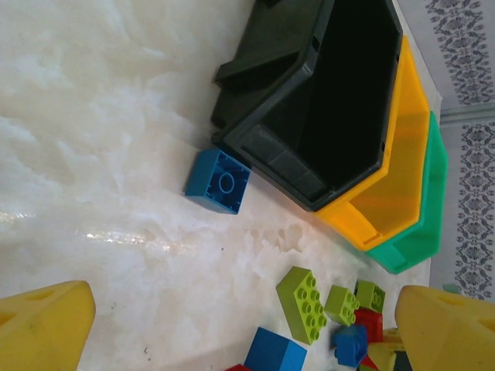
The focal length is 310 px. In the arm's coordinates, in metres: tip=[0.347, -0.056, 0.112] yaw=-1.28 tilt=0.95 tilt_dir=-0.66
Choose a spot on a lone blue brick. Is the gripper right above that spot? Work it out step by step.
Lone blue brick: pixel (218, 180)
Going straight down, the gripper lands at: (104, 257)
Error right in the image ≈ 0.061 m
Error up in the image ≈ 0.042 m
Image right, in the arm's axes = (cos(yaw), sin(yaw)) = (cos(-1.28), sin(-1.28)) = (0.287, -0.958)
Image up, in the arm's axes = (-sin(yaw), cos(yaw)) = (0.958, 0.287)
Move = error right · image right + error up · image up = 0.061 · (0.287, -0.958) + 0.042 · (0.958, 0.287) = (0.058, -0.046) m
New position = tip + move = (0.347, -0.056) + (0.058, -0.046) = (0.405, -0.102) m
Distance to move = √(0.058² + (-0.046)²) = 0.074 m
Lined up (within 0.02 m)? 0.074 ≥ 0.02, so no
